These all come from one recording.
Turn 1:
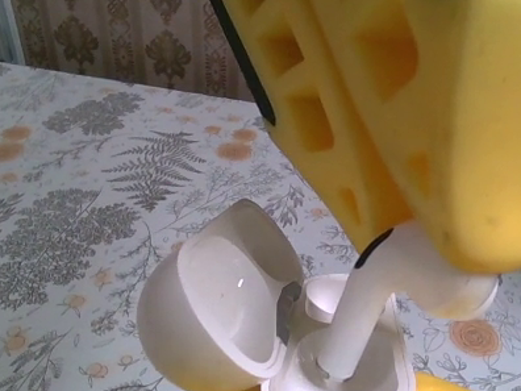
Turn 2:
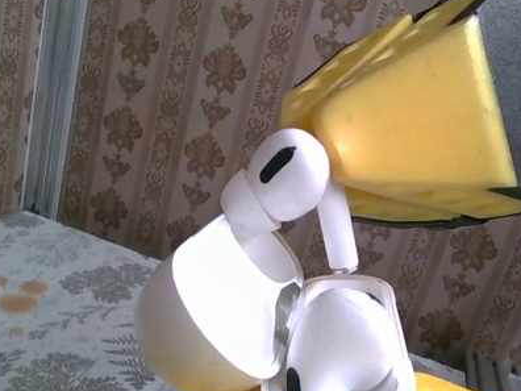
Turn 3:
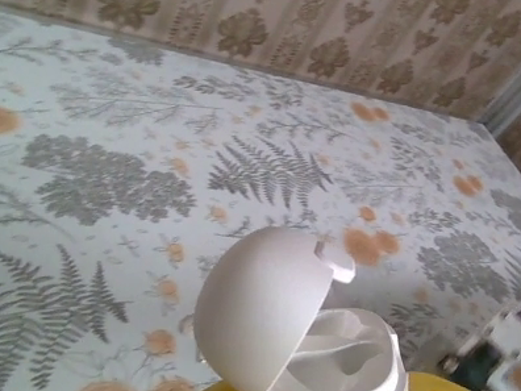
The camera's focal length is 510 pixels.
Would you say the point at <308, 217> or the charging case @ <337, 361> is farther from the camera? The point at <308, 217>
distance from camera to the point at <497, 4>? 29.5 inches
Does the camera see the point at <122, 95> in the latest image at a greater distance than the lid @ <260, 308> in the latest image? Yes
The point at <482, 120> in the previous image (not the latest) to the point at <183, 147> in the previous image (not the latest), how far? 29.2 inches
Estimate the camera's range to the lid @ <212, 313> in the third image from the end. 2.6 inches
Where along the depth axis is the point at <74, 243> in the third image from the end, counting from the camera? 17.9 inches
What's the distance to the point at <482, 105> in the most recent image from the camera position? 37.2 inches
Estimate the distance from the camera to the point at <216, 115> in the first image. 26.2 inches
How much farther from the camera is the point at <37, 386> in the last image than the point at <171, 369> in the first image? 9.2 inches
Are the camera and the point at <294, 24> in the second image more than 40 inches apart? No
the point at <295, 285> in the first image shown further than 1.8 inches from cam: Yes
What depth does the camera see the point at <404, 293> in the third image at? 19.4 inches
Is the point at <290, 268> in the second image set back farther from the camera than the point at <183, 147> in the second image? No
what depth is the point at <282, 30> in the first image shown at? 3.3 inches
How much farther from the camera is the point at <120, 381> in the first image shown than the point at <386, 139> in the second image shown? 9.7 inches
